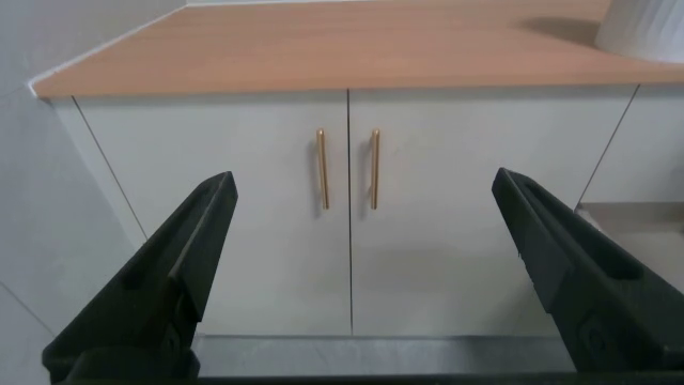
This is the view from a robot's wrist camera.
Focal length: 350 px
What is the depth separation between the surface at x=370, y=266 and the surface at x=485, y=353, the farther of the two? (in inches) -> About 9.1 in.
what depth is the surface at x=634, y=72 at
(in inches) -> About 17.1 in.
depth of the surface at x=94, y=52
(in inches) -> About 22.2 in.
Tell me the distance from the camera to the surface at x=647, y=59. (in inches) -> About 17.7 in.
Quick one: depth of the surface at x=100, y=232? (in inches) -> About 23.0 in.
